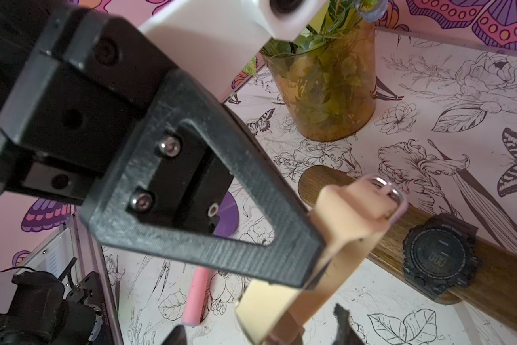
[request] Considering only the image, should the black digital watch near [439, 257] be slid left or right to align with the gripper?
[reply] left
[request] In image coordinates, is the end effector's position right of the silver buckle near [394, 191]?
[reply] No
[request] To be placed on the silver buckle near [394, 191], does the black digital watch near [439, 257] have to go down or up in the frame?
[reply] up
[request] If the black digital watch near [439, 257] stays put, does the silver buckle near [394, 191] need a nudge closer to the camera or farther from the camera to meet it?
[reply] farther
